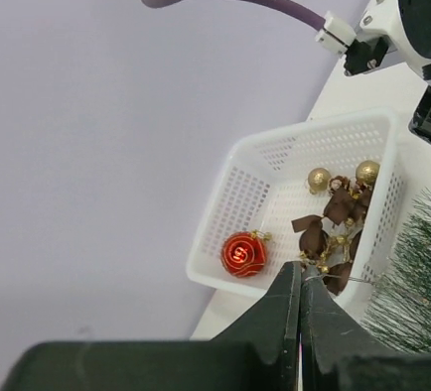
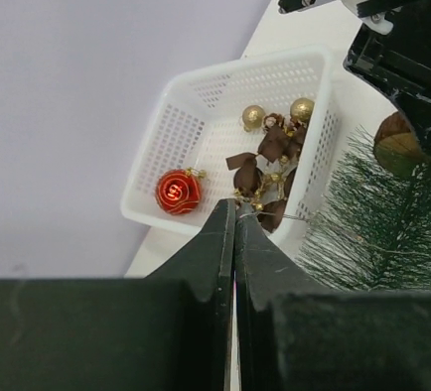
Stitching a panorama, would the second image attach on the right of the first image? yes
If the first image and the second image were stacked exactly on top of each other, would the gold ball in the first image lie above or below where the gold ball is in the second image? below
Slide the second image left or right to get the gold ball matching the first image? right
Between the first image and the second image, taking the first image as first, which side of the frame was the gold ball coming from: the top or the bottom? the bottom
